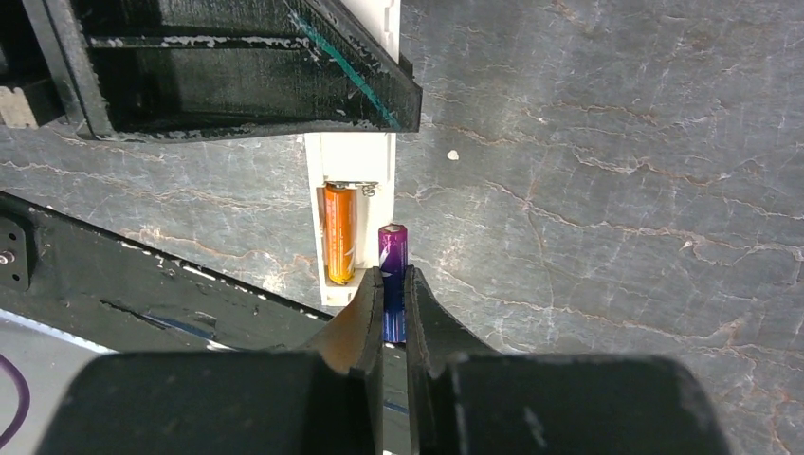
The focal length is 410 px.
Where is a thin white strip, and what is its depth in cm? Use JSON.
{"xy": [26, 324], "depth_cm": 36.6}
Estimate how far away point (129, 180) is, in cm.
29.3
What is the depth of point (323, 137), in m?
0.129
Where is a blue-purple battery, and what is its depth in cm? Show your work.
Position in the image: (394, 231)
Endpoints: (392, 224), (392, 342)
Size in pixels = 342 - 224 = 118 px
Real size ~ 3.9 cm
Depth = focal length * real size / size in pixels = 410 * 3.9 / 118 = 13.6 cm
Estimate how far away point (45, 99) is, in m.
0.092
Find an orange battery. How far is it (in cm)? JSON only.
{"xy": [338, 196], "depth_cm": 13.9}
